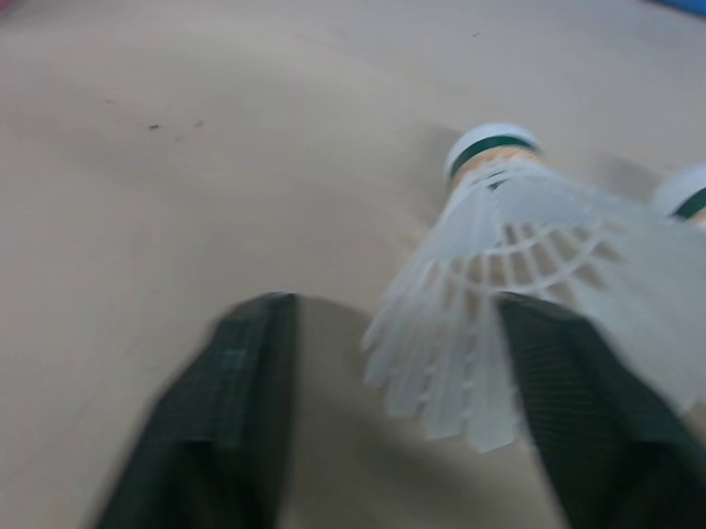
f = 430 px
Prompt: From this vantage point, how far off is point <440, 381>? I need it in millimetres.
Response: 101mm.

Prompt: Of point <363, 117> and point <402, 362>, which has the smaller depth?
Response: Point <402, 362>.

Prompt: Tell me how far it is between point <440, 381> and point <439, 371>. I need it in millimetres.
Response: 2mm.

Prompt: Tell me if point <439, 371> is nearer to the camera than 40mm. (yes/no)
Response: No.

